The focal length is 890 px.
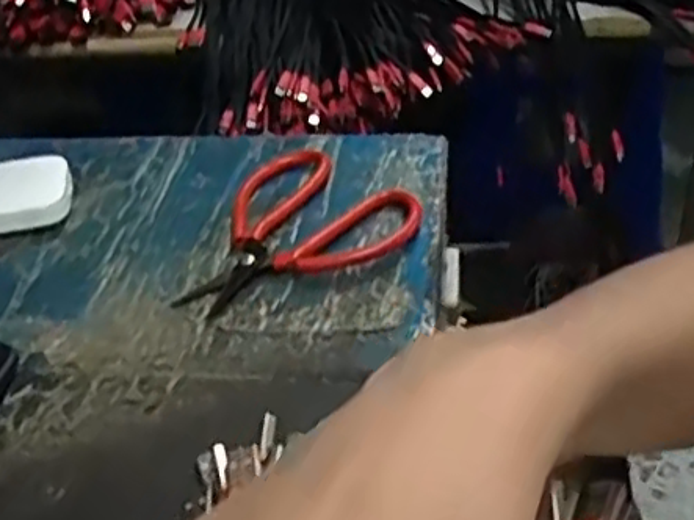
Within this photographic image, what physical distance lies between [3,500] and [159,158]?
9.11 inches

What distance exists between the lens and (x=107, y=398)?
0.380m

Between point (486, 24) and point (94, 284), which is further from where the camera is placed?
point (486, 24)

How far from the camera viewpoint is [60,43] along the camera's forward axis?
76.0 centimetres

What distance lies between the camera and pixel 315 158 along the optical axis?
0.492 m

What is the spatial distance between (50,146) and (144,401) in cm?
22.4

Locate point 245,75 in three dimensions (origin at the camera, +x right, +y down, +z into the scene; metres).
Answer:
(-0.082, -0.148, 0.717)

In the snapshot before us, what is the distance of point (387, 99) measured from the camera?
0.663m

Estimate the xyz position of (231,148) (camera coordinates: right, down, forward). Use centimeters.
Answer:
(-6.8, -6.6, 52.2)

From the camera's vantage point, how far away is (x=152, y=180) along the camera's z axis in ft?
1.657

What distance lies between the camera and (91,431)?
14.46 inches

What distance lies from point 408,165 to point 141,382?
0.646ft

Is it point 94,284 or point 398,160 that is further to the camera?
point 398,160

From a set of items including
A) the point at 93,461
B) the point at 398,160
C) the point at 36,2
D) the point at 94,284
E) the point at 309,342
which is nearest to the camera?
the point at 93,461

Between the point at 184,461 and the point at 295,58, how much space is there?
412 millimetres

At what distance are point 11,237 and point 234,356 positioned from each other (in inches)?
6.24

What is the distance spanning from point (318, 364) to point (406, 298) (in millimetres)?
55

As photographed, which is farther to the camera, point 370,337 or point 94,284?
point 94,284

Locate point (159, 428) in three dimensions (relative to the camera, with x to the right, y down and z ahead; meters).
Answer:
(-0.076, 0.068, 0.363)

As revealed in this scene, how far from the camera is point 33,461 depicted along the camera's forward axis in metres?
0.358

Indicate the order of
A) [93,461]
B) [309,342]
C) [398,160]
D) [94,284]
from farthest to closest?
[398,160] → [94,284] → [309,342] → [93,461]

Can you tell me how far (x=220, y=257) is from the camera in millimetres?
448

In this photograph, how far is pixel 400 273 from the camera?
423 millimetres
